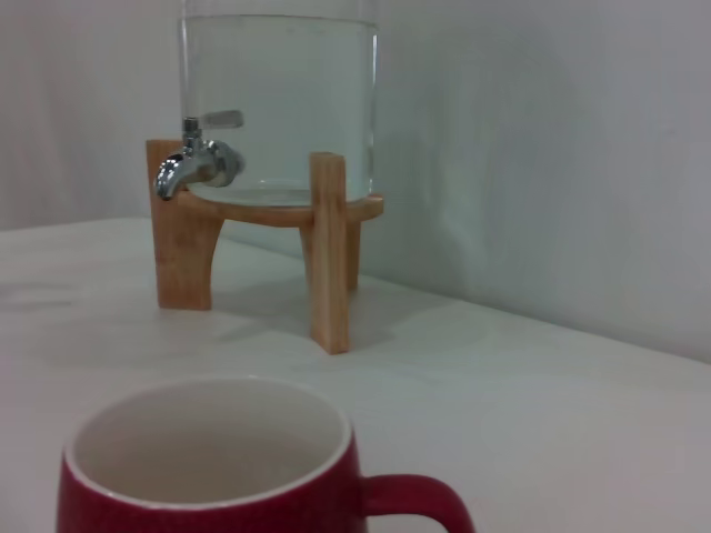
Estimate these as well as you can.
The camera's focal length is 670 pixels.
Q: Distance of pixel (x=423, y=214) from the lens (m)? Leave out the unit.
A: 0.647
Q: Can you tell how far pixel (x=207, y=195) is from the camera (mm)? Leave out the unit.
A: 505
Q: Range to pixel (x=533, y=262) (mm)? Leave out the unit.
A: 580
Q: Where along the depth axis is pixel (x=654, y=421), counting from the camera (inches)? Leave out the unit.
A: 16.0
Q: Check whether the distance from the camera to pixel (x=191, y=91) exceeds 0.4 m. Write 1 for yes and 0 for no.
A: 1
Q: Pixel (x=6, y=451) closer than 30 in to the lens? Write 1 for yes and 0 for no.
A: 1
